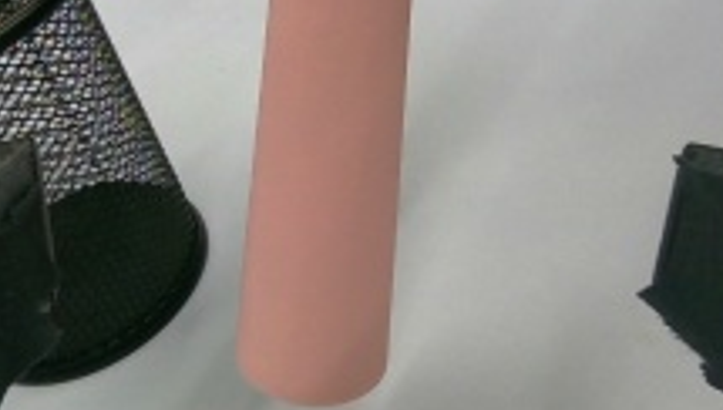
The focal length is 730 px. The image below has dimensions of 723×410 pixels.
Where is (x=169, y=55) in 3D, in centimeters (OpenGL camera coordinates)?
(-9.2, 7.1, -34.1)

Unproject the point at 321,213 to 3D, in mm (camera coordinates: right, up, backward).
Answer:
(-7, -1, -120)

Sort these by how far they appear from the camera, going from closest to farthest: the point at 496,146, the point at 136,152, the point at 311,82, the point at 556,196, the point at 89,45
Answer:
the point at 311,82 → the point at 89,45 → the point at 136,152 → the point at 556,196 → the point at 496,146

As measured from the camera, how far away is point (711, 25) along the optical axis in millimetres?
268

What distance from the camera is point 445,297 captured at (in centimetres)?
20.0

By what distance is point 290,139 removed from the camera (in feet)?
0.390

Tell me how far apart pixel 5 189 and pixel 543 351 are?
0.135m

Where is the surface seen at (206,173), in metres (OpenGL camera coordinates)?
(-0.057, 0.012, -0.265)

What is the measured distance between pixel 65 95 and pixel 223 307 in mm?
77

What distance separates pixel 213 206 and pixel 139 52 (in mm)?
140

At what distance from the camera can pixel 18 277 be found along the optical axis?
0.289ft

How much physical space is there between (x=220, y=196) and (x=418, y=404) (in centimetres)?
11.1

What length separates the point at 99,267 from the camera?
198 millimetres

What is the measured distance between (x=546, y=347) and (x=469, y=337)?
1.9cm

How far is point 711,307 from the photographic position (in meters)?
0.089

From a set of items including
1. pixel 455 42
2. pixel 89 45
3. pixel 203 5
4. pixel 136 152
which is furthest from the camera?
pixel 203 5

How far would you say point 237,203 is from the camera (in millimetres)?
248

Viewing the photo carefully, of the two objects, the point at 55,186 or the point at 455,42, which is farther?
the point at 455,42

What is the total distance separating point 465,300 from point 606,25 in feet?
0.459

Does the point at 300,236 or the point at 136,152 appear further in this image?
the point at 136,152

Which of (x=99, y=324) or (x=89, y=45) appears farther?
(x=99, y=324)

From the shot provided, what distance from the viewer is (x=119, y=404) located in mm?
194

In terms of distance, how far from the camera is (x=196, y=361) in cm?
20.0
